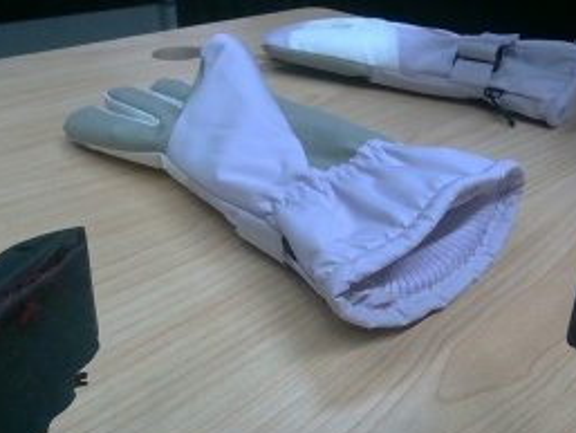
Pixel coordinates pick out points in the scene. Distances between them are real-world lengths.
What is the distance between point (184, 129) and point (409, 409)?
16.1 cm

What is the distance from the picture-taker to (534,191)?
0.843 feet

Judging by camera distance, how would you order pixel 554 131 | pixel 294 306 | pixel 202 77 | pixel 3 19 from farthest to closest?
pixel 3 19 → pixel 554 131 → pixel 202 77 → pixel 294 306

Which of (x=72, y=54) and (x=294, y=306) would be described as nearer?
(x=294, y=306)

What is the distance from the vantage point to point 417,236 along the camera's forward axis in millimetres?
168

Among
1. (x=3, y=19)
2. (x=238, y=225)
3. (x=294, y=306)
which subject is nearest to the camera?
(x=294, y=306)

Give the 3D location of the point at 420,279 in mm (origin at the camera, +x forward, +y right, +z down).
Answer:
(180, 49, 23)

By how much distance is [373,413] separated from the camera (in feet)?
0.48

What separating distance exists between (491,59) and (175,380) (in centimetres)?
29.5

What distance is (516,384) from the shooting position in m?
0.15

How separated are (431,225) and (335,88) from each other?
9.34 inches

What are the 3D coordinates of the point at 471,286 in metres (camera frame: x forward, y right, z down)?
(0.195, 0.074, 0.028)

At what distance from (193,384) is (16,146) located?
8.55 inches

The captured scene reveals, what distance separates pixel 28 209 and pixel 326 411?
0.18 metres

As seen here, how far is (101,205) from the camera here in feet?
0.79

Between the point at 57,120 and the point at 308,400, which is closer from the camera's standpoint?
the point at 308,400

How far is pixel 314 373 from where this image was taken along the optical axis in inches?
6.22

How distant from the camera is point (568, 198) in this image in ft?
0.82

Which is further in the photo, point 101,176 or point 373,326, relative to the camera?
point 101,176

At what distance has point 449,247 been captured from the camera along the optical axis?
0.19 meters

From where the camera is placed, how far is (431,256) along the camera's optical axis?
186 millimetres

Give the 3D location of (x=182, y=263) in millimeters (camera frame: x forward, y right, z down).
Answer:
(205, -44, 20)

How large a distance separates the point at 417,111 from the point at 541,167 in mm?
98
